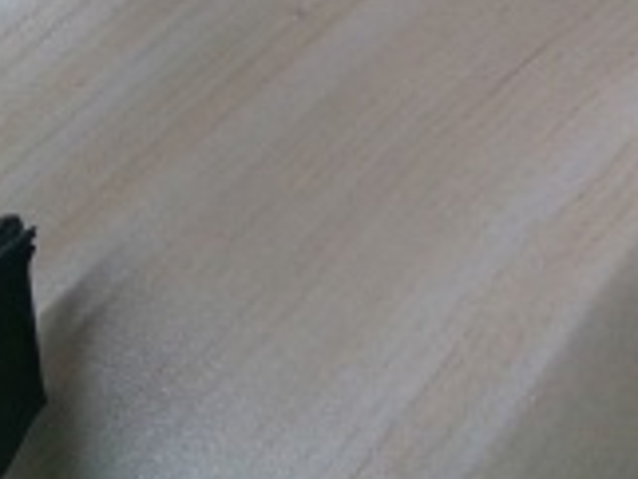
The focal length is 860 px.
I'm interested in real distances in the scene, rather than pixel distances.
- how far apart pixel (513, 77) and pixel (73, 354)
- Just about 71 millimetres.
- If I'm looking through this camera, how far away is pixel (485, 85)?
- I'd say 123 millimetres.
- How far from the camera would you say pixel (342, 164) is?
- The camera is 117 millimetres from pixel (342, 164).
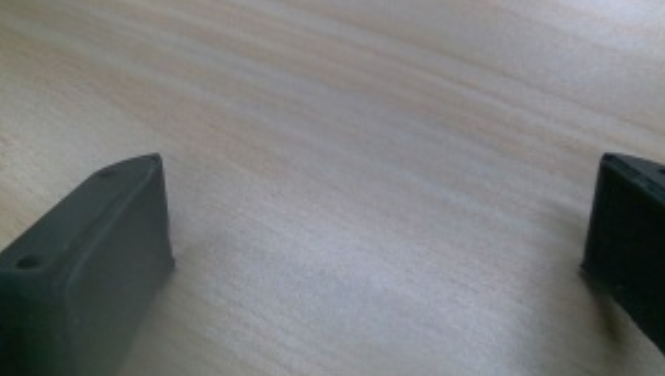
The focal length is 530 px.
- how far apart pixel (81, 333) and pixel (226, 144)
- Just about 58 millimetres.
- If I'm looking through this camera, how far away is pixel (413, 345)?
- I'd say 97 millimetres.
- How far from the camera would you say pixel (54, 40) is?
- The camera is 127 millimetres from pixel (54, 40).
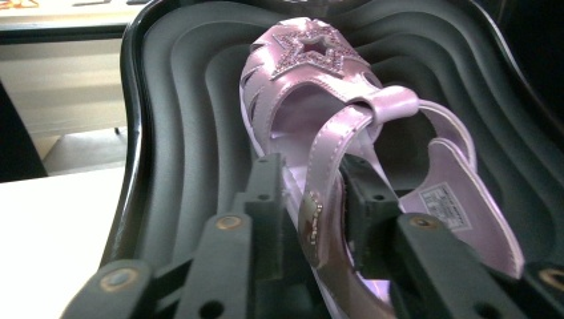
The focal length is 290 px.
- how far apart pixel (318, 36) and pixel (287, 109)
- Just about 36 millimetres.
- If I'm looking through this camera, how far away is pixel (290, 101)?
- I'd say 134 millimetres.
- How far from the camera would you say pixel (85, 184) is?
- The camera is 383 millimetres from pixel (85, 184).
